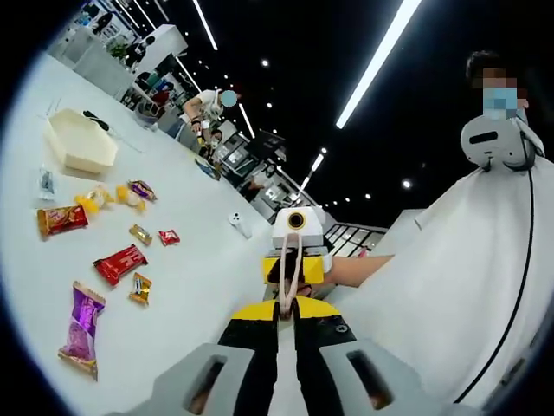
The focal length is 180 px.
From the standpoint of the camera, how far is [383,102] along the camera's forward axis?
1.99 m

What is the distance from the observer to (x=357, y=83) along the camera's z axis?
162.1cm

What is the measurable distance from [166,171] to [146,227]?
0.40 metres

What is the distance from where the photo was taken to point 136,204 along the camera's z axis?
0.885ft

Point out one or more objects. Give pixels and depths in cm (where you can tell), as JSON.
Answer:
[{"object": "white table", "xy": [199, 286], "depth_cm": 27.8}, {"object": "red bar", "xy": [119, 263]}, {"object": "purple packet", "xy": [82, 329]}, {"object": "white container", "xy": [80, 143]}]

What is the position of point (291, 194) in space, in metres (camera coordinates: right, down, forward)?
(0.332, -0.612, 5.876)

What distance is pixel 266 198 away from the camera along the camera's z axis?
18.852 feet

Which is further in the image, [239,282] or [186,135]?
[186,135]

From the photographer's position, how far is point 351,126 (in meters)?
3.02

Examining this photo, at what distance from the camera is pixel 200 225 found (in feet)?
1.60

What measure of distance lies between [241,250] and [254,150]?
5.834ft

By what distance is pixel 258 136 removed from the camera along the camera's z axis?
7.307 ft

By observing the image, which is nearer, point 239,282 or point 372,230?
point 239,282

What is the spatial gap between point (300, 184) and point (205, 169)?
5042mm

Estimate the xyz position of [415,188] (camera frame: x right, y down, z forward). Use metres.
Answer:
(2.533, -0.474, 2.761)

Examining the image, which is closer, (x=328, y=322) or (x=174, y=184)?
(x=328, y=322)

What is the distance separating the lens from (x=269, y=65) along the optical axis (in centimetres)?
297.4

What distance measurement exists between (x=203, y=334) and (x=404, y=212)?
3.60 m
